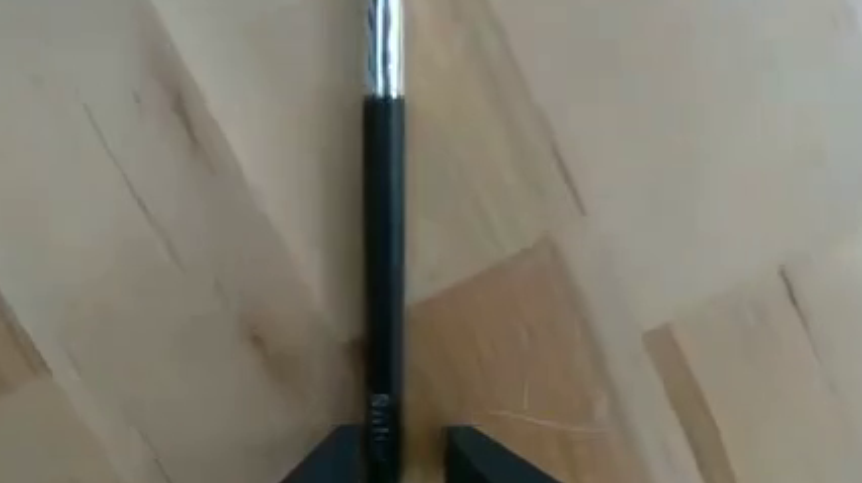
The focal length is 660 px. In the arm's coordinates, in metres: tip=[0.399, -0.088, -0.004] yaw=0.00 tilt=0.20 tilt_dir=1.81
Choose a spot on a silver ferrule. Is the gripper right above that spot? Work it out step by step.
Silver ferrule: at (377, 67)
Going straight down, the gripper lands at: (417, 450)
Gap right in the image: about -0.007 m
Gap up in the image: about 0.059 m
Image right, in the arm's axes = (cos(yaw), sin(yaw)) = (cos(0.00), sin(0.00)) = (1.000, 0.000)
Image up, in the arm's axes = (-sin(yaw), cos(yaw)) = (0.000, 1.000)
Move = gap right * image right + gap up * image up = -0.007 * (1.000, 0.000) + 0.059 * (0.000, 1.000) = (-0.007, 0.059) m
Target = tip + move = (0.399, -0.088) + (-0.007, 0.059) = (0.392, -0.029) m
Length of the move = sqrt((-0.007)^2 + 0.059^2) = 0.059 m
Lined up (within 0.02 m)? 0.059 >= 0.02, so no
